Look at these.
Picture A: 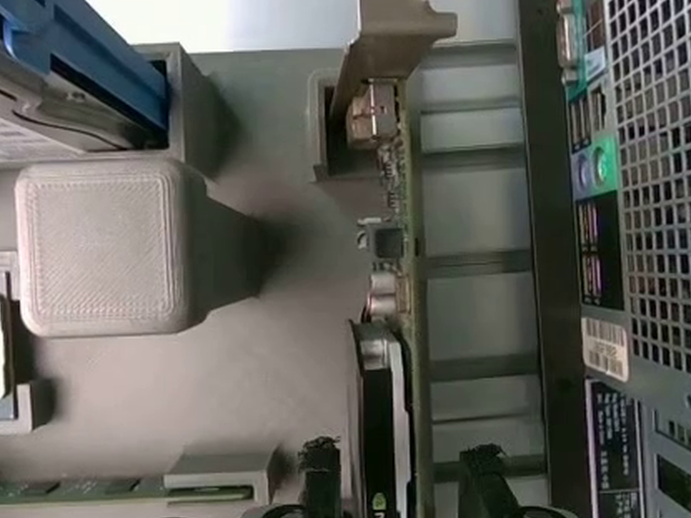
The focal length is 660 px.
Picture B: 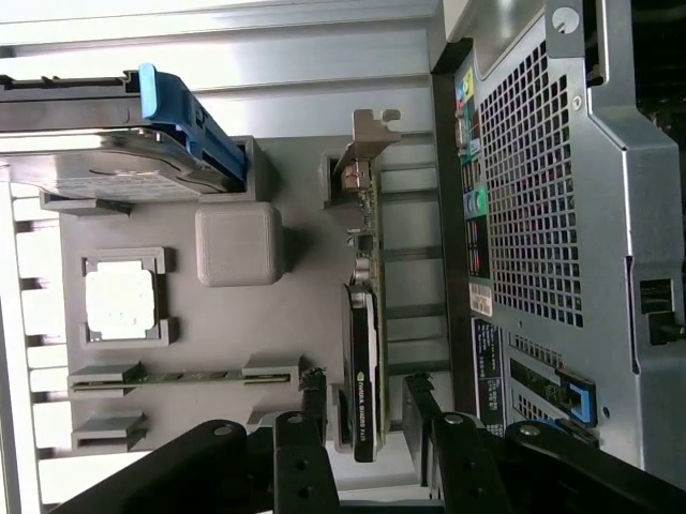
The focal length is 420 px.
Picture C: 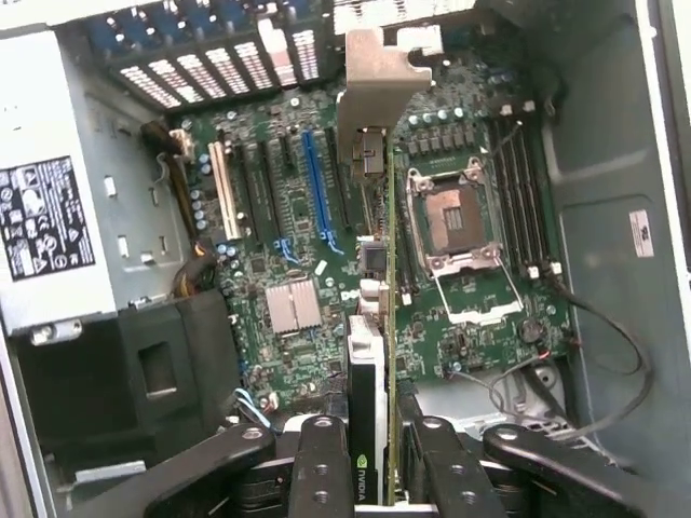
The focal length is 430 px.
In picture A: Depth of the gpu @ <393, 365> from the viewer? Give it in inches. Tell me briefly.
The gpu @ <393, 365> sits about 6.7 inches away.
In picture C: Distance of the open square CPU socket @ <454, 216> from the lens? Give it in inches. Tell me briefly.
I'd estimate 15.1 inches.
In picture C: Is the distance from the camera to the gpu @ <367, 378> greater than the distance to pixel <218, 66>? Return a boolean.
False
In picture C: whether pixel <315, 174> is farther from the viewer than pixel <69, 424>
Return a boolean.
True
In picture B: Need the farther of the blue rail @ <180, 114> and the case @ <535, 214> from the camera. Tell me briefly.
The farther one is the case.
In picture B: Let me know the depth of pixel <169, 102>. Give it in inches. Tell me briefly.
Depth: 5.2 inches.
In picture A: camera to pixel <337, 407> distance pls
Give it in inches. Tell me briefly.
Somewhere near 9.7 inches.
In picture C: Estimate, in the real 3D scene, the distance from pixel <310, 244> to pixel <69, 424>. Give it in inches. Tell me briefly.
It comes to 8.8 inches.
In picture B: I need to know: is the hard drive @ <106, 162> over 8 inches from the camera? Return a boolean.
False
